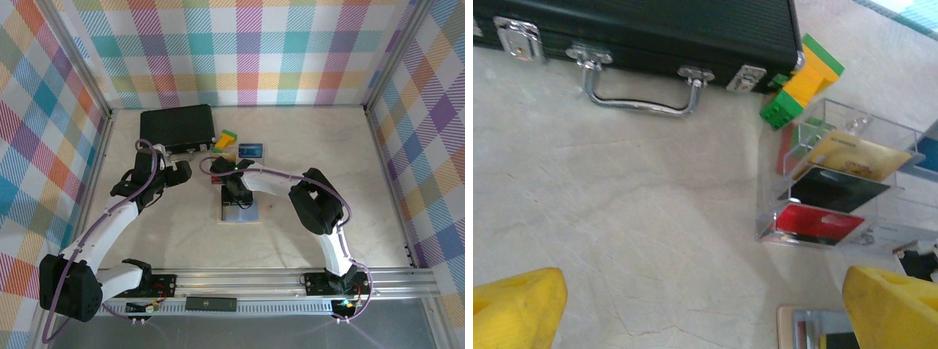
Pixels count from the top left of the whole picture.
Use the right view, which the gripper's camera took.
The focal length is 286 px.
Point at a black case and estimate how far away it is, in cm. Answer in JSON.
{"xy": [641, 30], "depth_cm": 22.0}
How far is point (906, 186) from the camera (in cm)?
36.9
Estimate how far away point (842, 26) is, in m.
0.418
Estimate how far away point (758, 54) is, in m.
0.255
